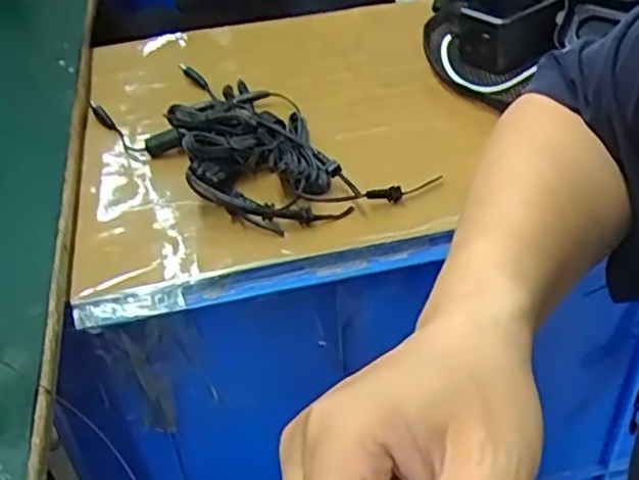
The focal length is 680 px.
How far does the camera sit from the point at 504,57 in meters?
0.591

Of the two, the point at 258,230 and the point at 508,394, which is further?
the point at 258,230

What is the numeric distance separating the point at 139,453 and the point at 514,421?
348mm

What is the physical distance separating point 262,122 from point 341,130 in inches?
2.78

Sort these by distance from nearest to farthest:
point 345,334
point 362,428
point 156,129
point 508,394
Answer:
point 362,428, point 508,394, point 345,334, point 156,129

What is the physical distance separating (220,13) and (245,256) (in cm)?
69.0

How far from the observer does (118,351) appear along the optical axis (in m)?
0.413

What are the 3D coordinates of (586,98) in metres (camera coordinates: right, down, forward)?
(0.137, -0.072, 0.348)

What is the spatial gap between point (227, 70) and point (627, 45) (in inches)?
15.98

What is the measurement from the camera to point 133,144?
0.524 metres

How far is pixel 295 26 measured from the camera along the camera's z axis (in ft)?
2.211

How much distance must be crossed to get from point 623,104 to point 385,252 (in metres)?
0.157

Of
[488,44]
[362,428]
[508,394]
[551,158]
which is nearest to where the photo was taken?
[362,428]

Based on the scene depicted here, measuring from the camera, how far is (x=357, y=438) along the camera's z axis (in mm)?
192

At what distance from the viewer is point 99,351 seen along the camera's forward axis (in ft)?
1.346

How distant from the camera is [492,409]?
20.7cm

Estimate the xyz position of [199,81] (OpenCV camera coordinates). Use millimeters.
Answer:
(-106, -141, 603)

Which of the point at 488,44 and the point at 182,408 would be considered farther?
the point at 488,44

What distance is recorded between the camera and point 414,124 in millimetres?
550

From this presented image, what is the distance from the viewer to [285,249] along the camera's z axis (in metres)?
0.416

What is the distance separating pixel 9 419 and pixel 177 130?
0.884 feet

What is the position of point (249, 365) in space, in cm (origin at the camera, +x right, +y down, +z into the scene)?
(-4.7, 8.3, 45.3)

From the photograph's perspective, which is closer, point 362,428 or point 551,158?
point 362,428
